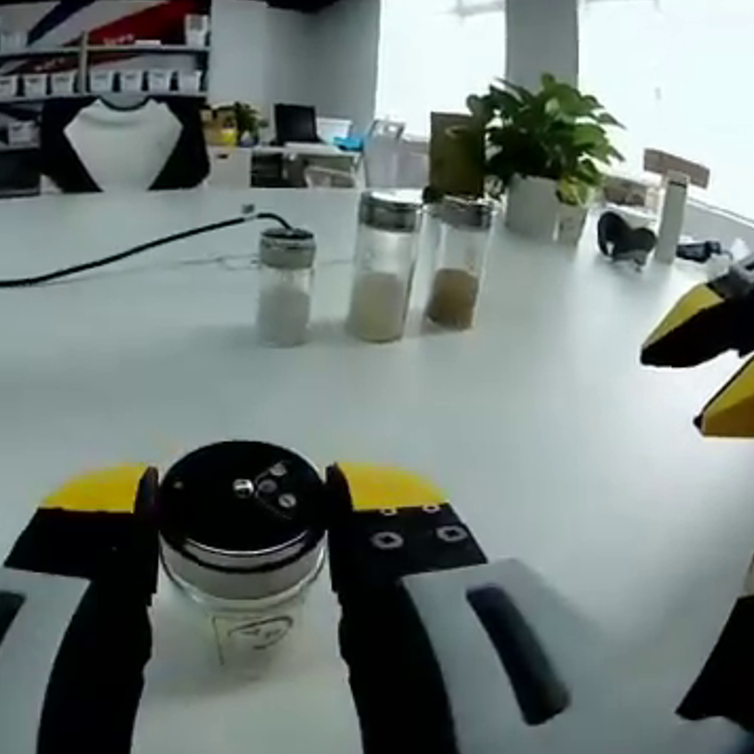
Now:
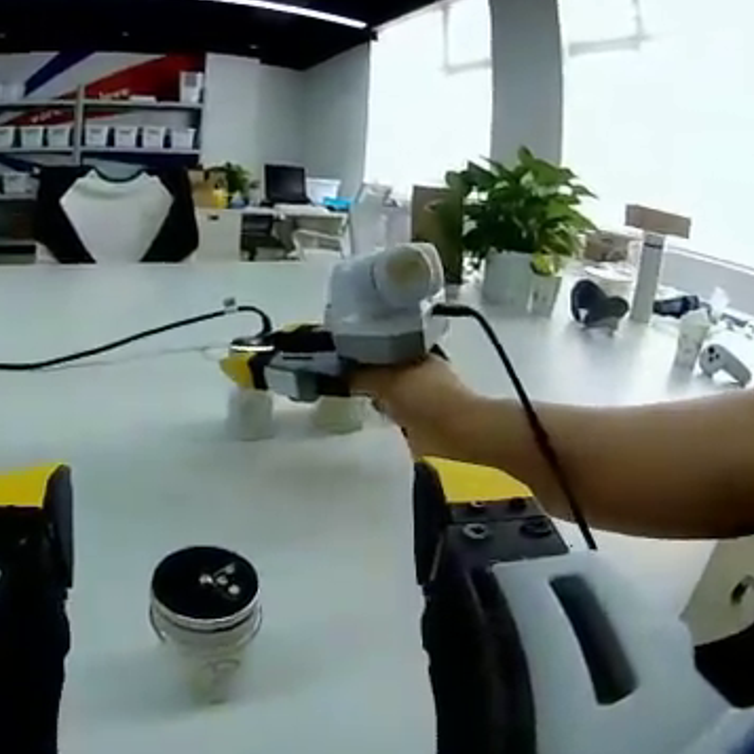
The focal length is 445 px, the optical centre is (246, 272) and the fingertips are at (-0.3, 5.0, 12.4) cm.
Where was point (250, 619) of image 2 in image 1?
[311, 551]
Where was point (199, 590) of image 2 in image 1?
[235, 503]
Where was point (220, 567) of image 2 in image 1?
[264, 468]
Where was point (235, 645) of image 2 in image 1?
[289, 592]
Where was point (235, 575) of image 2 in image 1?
[287, 479]
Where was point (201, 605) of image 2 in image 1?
[238, 527]
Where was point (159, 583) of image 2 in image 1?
[172, 498]
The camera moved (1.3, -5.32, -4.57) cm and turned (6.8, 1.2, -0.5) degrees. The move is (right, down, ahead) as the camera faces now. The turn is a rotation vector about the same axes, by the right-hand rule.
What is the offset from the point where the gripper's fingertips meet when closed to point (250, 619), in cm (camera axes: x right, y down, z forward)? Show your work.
In image 1: (311, 551)
Lens distortion: too large to triangulate
Estimated depth ~ 13.4 cm
Right of the camera ~ 0.1 cm
Down from the camera ~ 13.5 cm
From the fingertips = (right, down, depth) - fingertips = (0.1, 13.5, 13.4) - (-0.3, 5.0, 12.4) = (0.4, 8.5, 1.0) cm
Would the fingertips close on that exact spot? no
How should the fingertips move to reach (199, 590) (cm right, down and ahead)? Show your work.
In image 1: (235, 503)
Lens distortion: too large to triangulate
Estimated depth ~ 13.7 cm
Right of the camera ~ -1.8 cm
Down from the camera ~ 12.1 cm
From the fingertips = (right, down, depth) - fingertips = (-1.8, 12.1, 13.7) - (-0.3, 5.0, 12.4) = (-1.5, 7.1, 1.3) cm
Would the fingertips close on that exact spot? no
